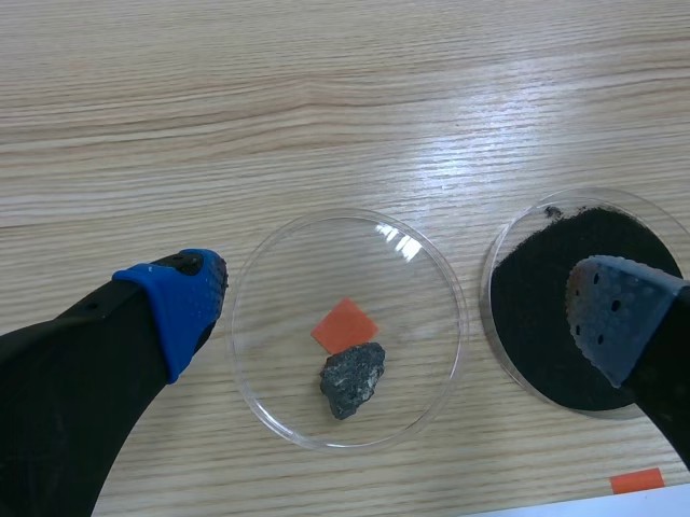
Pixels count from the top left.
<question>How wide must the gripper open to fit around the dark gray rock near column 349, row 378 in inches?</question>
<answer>Looks like 0.9 inches.</answer>
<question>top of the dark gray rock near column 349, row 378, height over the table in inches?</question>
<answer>It reaches 0.6 inches.</answer>
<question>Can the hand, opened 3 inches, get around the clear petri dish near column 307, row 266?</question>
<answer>no</answer>
